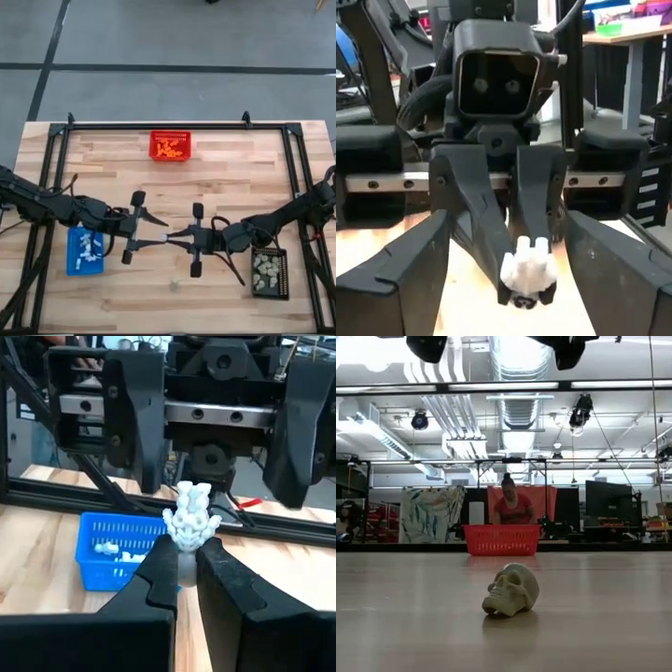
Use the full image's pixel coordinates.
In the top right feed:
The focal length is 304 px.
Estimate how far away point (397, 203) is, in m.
0.190
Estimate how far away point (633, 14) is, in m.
1.991
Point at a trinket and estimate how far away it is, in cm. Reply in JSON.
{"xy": [527, 271], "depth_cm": 10.8}
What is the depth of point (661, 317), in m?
0.058
